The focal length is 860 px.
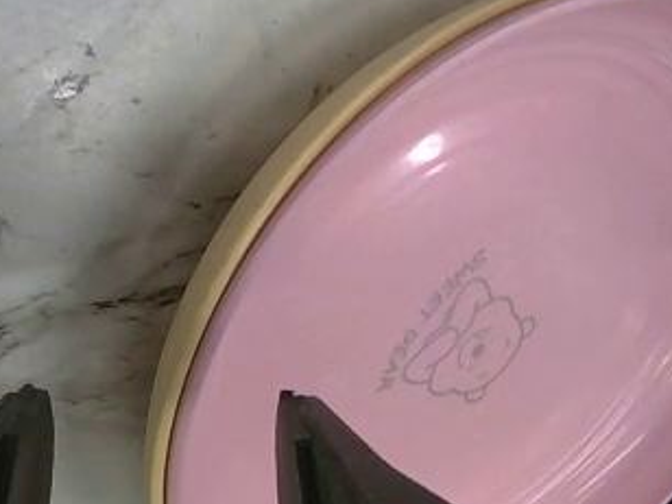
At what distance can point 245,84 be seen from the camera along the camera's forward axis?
0.179 m

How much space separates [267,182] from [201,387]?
0.138 ft

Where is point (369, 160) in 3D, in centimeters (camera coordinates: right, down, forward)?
(0.7, -1.9, 18.8)

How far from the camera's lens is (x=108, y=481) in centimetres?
20.4

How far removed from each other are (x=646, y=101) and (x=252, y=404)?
12.1cm

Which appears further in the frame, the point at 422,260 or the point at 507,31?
the point at 422,260

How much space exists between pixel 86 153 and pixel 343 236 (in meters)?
0.063

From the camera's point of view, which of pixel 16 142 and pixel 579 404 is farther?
pixel 579 404

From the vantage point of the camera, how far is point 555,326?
26.0 centimetres

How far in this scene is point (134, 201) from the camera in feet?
0.572

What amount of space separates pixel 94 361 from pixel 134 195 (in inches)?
1.57

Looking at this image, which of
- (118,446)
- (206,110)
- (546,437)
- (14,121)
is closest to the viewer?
(14,121)

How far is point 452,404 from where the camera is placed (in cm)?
25.1

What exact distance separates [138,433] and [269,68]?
0.092m

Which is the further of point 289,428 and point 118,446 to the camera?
point 118,446

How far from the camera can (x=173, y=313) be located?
193 mm

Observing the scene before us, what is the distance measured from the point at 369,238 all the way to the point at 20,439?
10.5 centimetres

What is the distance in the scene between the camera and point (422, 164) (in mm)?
201

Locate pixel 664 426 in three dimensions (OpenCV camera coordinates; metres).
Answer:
(0.105, 0.057, 0.292)

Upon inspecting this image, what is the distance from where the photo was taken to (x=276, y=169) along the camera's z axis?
0.162m

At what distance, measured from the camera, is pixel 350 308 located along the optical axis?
210mm

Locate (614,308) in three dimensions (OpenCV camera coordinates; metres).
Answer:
(0.082, 0.017, 0.270)

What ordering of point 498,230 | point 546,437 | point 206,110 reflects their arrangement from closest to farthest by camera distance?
point 206,110
point 498,230
point 546,437
